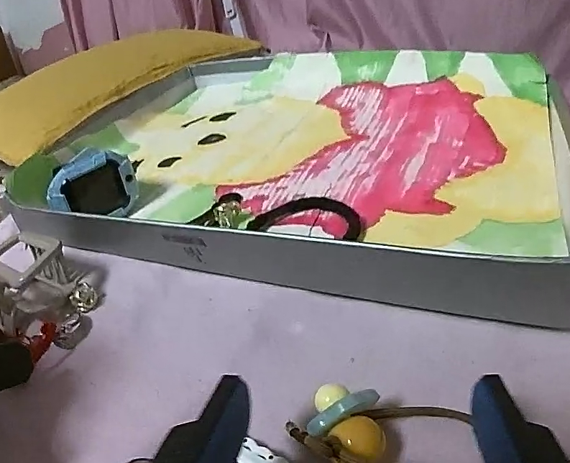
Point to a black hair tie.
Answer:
(318, 218)

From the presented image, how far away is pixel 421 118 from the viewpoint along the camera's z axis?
1.006 ft

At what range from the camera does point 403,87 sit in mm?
339

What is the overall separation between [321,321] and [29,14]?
8.514ft

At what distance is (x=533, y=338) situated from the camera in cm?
14.7

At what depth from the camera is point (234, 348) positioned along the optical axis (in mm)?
173

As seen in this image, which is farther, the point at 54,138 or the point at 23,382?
the point at 54,138

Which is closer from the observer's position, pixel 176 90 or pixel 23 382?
pixel 23 382

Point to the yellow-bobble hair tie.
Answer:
(354, 427)

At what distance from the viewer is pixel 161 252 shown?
8.36 inches

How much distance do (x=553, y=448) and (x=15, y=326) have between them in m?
0.24

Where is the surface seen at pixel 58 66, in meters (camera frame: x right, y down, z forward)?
(-0.438, -0.315, 0.721)

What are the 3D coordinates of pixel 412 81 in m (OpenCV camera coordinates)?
(0.100, -0.125, 0.339)

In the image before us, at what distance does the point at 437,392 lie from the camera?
140mm

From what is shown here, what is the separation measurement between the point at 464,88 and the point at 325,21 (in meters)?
1.15

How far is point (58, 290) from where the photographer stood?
210 mm

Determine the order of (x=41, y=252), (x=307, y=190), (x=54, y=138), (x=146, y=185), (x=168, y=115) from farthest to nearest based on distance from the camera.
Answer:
(x=54, y=138) > (x=168, y=115) > (x=146, y=185) > (x=307, y=190) > (x=41, y=252)

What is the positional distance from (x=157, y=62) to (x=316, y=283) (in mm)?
687

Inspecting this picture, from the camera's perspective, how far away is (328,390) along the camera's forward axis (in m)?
0.14
